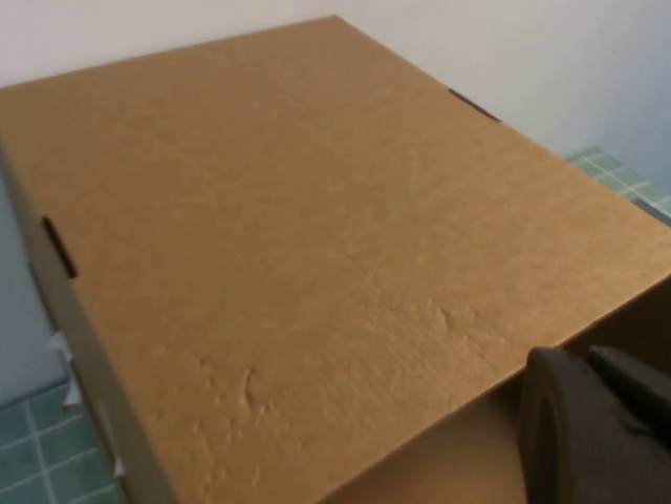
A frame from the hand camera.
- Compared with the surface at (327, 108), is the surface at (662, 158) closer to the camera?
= No
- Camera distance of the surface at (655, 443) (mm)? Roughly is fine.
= 83
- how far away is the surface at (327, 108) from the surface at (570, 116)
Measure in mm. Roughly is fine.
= 533
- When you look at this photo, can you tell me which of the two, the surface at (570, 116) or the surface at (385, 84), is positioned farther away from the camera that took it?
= surface at (570, 116)
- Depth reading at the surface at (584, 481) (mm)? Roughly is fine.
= 72
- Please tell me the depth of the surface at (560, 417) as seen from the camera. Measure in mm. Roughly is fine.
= 90
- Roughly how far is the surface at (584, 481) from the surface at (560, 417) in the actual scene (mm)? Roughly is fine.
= 18
